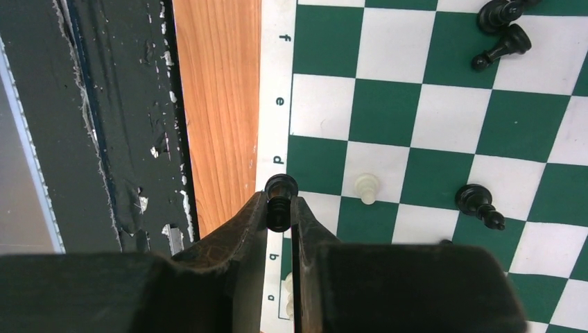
How far from the camera would you say point (200, 75) is? Use a full sentence.
Point (200, 75) sits 187 millimetres from the camera.

Estimate the true distance between point (219, 87) and point (17, 26). Use a full sentence.
The 3D distance between point (219, 87) and point (17, 26) comes to 139 millimetres.

what depth is point (112, 234) at
Use a full sentence.
The camera is separated from point (112, 234) by 235 millimetres.

Depth of point (519, 239) from the viewer? Use a full sentence.
Seen from the camera, point (519, 239) lies at a depth of 184 millimetres.

What distance separates point (219, 87) from the camera? Use a full sentence.
Point (219, 87) is at a depth of 187 millimetres.

how far between point (519, 239) and point (200, 75)
Use a full sentence.
The distance of point (519, 239) from point (200, 75) is about 225 millimetres.

